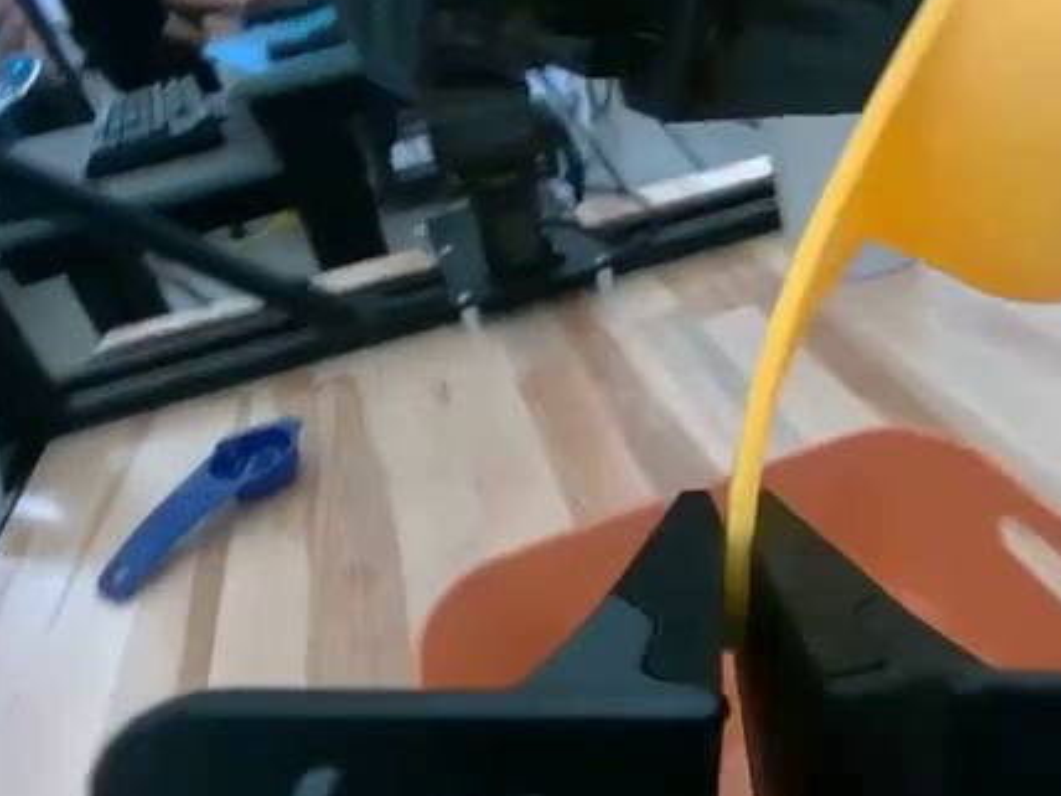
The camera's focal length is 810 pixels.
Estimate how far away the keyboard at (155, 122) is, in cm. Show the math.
Actual size ≈ 15.3 cm
Edge pixels: (94, 140), (215, 106)
Size in the image = √((215 - 94)² + (140 - 106)²) = 126 px
Depth = focal length × actual size / size in the image = 810 × 15.3 / 126 = 98.4 cm
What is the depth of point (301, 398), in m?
0.564
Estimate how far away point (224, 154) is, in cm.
95.4
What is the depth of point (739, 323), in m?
0.557
